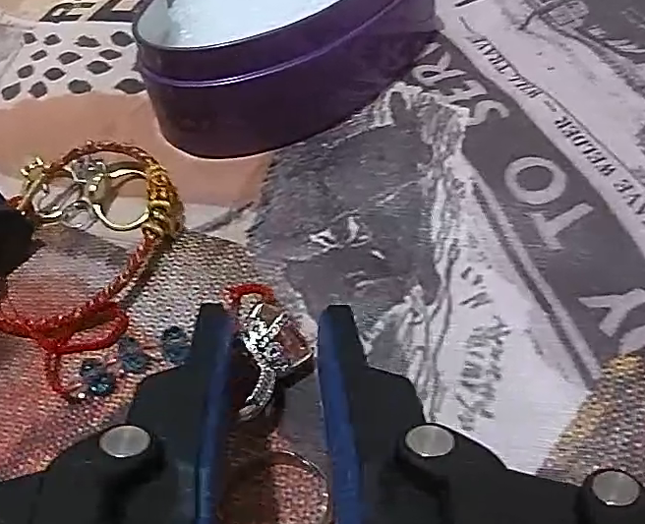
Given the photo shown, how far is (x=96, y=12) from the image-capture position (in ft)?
0.759

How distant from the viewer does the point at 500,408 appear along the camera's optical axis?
11.6 cm

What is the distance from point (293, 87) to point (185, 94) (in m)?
0.028

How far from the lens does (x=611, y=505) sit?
0.225 feet

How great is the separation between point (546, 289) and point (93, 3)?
0.724ft

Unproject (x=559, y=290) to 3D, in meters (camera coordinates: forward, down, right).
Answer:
(0.127, 0.007, 0.052)

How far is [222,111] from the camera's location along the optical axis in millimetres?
154

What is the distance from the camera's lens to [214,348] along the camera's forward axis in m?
0.106

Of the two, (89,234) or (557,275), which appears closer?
(557,275)

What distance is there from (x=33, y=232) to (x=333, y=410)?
111 mm

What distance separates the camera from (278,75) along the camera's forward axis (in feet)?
0.490

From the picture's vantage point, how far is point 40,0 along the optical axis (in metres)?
0.244

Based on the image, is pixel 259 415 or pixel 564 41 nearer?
pixel 259 415

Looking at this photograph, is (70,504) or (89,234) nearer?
(70,504)

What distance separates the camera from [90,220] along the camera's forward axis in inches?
6.36

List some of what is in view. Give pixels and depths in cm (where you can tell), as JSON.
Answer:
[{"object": "dark stone", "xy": [270, 349], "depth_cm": 13.0}, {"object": "newsprint-collage blanket", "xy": [629, 138], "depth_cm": 15.0}, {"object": "plain hoop ring", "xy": [285, 511]}]

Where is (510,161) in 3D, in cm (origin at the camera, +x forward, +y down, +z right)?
(15.0, -2.5, 4.9)

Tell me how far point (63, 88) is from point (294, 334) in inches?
5.15
